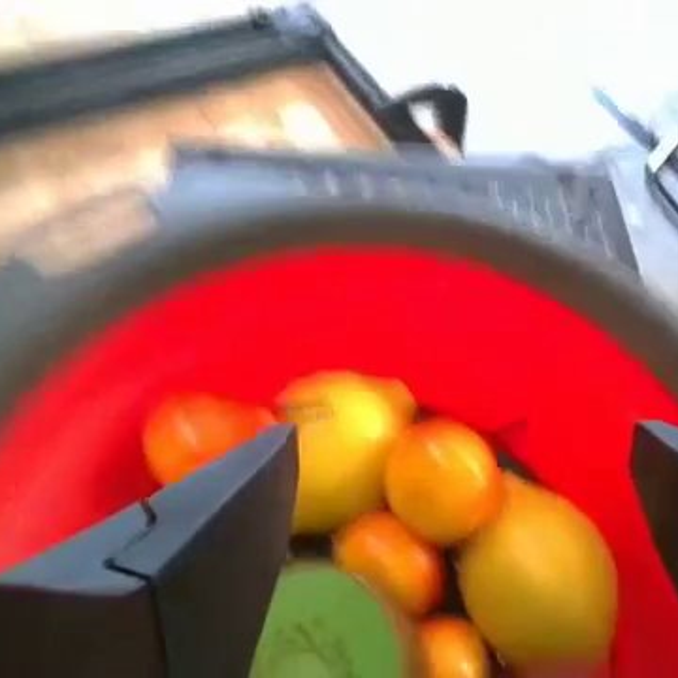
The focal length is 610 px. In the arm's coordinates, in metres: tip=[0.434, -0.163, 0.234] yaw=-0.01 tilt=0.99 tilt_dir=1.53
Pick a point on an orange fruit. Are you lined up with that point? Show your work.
Orange fruit: pixel (441, 469)
Where the gripper would land, going straight down: (448, 543)
Error right in the picture: about -0.002 m
Error up in the picture: about 0.016 m
Picture right, in the arm's axes = (cos(yaw), sin(yaw)) = (cos(-0.01), sin(-0.01)) = (1.000, -0.010)
Picture up, in the arm's axes = (-sin(yaw), cos(yaw)) = (0.010, 1.000)
Move = error right * picture right + error up * picture up = -0.002 * (1.000, -0.010) + 0.016 * (0.010, 1.000) = (-0.002, 0.016) m
Goal = tip + move = (0.434, -0.163) + (-0.002, 0.016) = (0.432, -0.147) m
Length of the move = sqrt((-0.002)^2 + 0.016^2) = 0.016 m
Lined up (within 0.02 m)? 0.016 < 0.02, so yes
